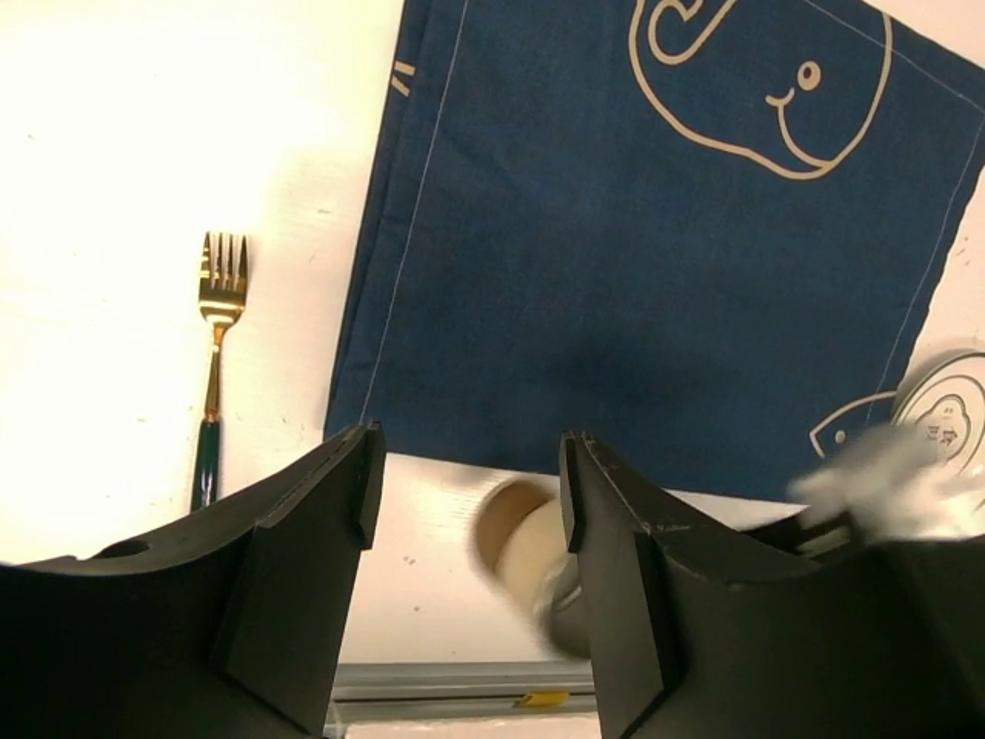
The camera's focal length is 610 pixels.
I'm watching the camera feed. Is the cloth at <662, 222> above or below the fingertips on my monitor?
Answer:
above
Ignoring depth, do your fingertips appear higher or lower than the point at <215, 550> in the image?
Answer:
higher
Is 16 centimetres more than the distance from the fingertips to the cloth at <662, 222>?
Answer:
no
